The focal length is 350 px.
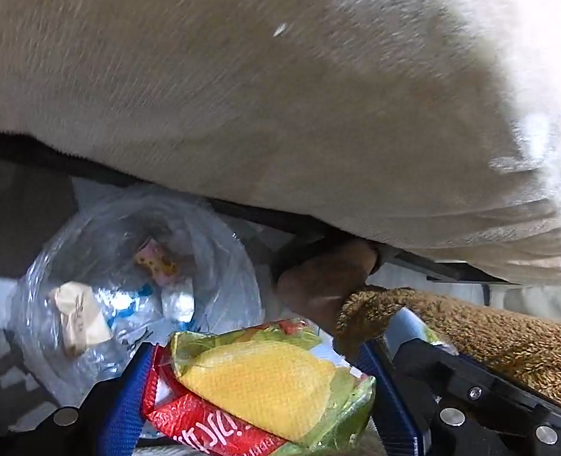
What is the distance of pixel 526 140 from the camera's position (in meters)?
0.107

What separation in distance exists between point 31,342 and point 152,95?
25.3cm

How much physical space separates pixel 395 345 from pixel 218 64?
14.8 centimetres

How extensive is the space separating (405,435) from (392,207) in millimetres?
140

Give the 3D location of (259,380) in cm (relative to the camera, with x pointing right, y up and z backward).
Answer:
(-0.6, -4.2, -9.0)

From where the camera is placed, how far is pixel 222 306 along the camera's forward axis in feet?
1.318

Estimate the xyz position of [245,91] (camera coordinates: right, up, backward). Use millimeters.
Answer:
(-10, 40, -96)

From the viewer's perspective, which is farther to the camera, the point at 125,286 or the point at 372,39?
the point at 125,286

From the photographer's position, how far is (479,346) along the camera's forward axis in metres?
0.279

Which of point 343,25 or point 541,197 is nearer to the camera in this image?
point 343,25

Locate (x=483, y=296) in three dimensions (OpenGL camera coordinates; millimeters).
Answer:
(742, -231, -1092)

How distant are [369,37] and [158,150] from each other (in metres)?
0.100

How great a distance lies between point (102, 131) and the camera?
0.121 m

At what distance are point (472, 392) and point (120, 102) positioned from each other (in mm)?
168

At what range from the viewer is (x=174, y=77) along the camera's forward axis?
0.289 feet

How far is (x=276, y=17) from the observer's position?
0.220ft

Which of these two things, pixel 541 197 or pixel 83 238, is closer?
pixel 541 197

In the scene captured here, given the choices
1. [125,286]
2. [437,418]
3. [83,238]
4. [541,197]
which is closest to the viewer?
[437,418]

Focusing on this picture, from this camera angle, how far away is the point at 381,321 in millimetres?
390

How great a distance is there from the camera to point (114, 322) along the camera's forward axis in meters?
0.376

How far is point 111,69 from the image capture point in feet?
0.268

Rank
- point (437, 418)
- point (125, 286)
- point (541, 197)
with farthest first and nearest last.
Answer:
point (125, 286)
point (541, 197)
point (437, 418)

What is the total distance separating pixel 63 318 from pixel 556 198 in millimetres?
449
